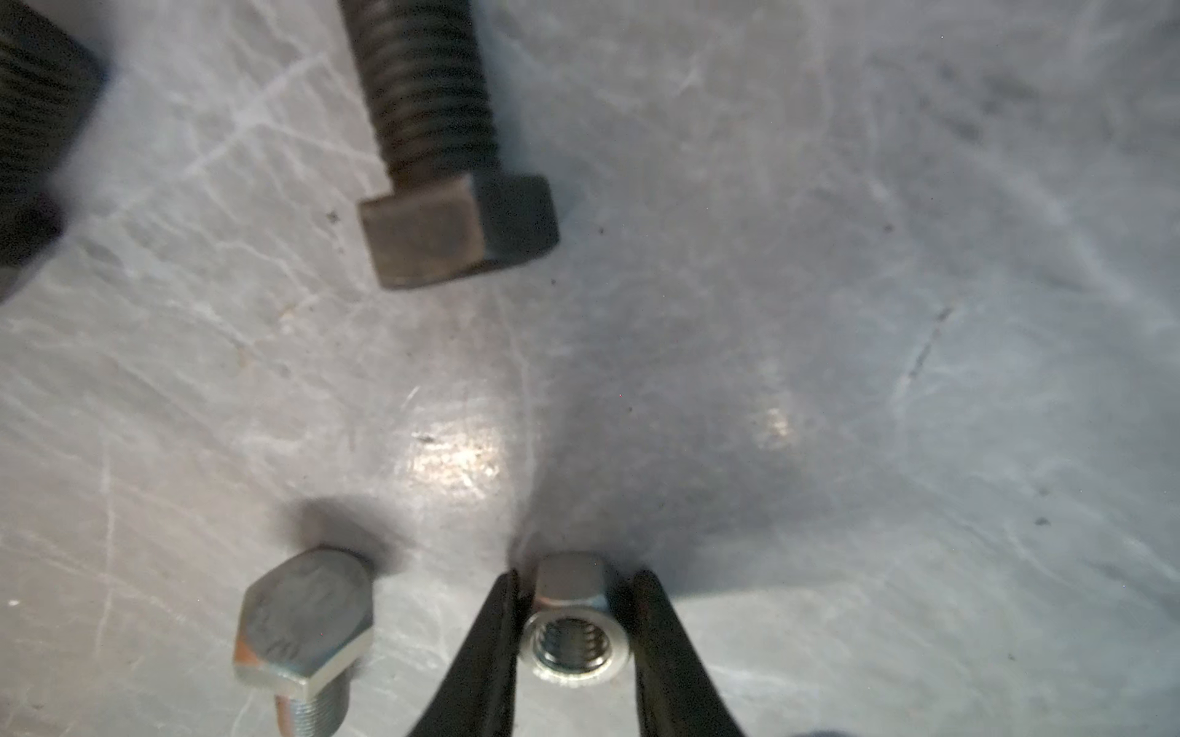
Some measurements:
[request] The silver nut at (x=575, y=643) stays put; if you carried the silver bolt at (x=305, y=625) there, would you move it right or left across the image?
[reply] Right.
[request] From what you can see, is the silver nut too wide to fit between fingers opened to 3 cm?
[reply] No.
